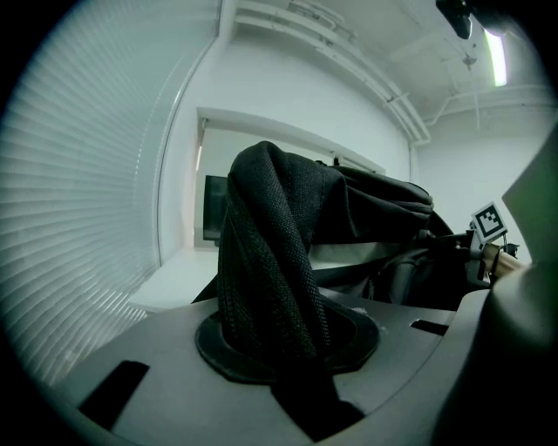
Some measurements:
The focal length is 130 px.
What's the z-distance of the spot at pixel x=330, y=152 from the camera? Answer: 129.6 centimetres
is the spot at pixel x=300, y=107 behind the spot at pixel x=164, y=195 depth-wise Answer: yes
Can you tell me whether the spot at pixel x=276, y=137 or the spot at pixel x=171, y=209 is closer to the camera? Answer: the spot at pixel x=171, y=209
